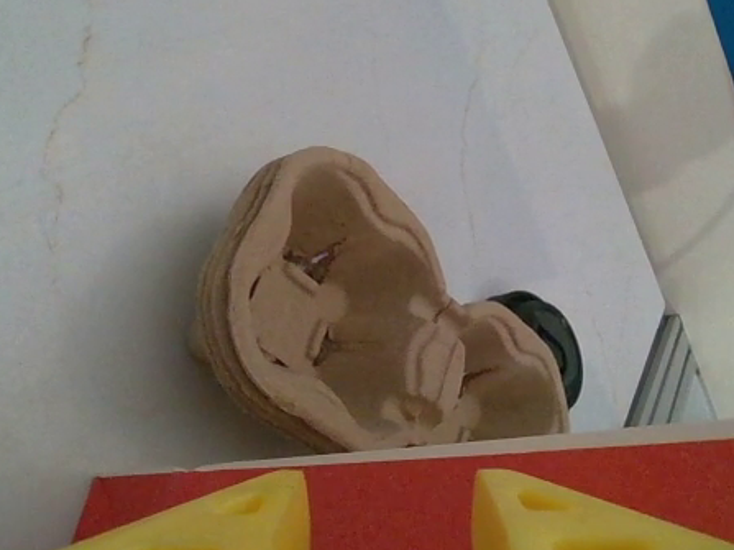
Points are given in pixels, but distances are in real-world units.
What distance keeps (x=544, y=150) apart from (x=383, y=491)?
46.2 centimetres

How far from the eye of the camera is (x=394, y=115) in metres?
0.38

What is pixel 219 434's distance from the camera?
0.813 ft

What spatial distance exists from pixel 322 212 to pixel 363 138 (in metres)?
0.11

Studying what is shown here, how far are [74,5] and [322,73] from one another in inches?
5.24

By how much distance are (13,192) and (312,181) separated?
99mm

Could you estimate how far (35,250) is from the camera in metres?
0.21

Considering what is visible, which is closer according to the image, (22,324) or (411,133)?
(22,324)

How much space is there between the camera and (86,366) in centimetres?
21.6

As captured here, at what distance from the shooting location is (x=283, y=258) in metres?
0.27

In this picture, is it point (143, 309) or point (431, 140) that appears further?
point (431, 140)

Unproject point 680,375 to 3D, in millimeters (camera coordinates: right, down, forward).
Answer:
(341, 109, 694)

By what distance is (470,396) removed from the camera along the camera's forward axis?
1.116 feet

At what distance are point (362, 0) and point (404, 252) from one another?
0.19 metres

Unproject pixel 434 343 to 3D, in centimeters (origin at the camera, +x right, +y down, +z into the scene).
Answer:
(2.7, 2.8, 26.2)

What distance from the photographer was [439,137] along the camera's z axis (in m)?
0.42

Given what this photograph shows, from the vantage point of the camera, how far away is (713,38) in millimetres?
605

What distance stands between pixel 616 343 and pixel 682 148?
0.786ft

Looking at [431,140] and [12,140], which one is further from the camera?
[431,140]

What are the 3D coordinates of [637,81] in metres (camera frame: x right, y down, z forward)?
(0.281, -0.201, 0.656)

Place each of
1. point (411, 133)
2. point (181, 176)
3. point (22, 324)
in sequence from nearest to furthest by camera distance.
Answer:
point (22, 324) → point (181, 176) → point (411, 133)

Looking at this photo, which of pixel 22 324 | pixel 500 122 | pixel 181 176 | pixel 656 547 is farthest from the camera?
pixel 500 122

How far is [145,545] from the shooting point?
7.1 centimetres
